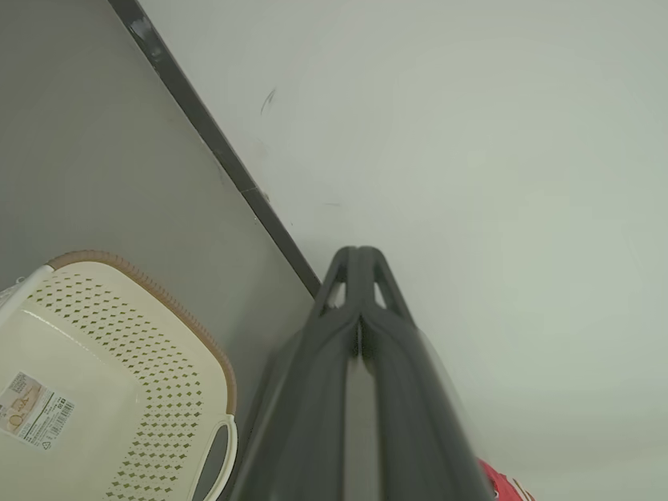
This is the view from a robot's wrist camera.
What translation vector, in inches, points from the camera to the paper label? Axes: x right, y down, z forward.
[-15.9, 8.5, 17.6]
